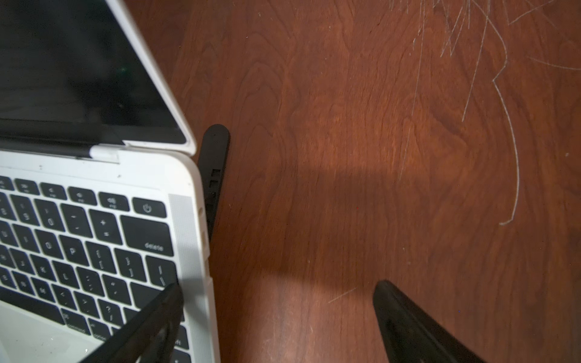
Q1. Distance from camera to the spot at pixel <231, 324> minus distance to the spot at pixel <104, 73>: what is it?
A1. 10.0 centimetres.

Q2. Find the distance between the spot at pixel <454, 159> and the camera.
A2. 16.9 centimetres.

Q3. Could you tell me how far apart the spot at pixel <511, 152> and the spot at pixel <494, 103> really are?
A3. 4.2 centimetres.

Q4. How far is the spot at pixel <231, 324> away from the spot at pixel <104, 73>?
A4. 18.3 centimetres.

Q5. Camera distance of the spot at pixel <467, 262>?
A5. 15.0 centimetres.

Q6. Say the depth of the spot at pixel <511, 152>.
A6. 16.2 centimetres.

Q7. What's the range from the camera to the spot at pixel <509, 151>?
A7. 16.2 centimetres.

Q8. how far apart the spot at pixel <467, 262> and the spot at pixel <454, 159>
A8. 7.5 centimetres.

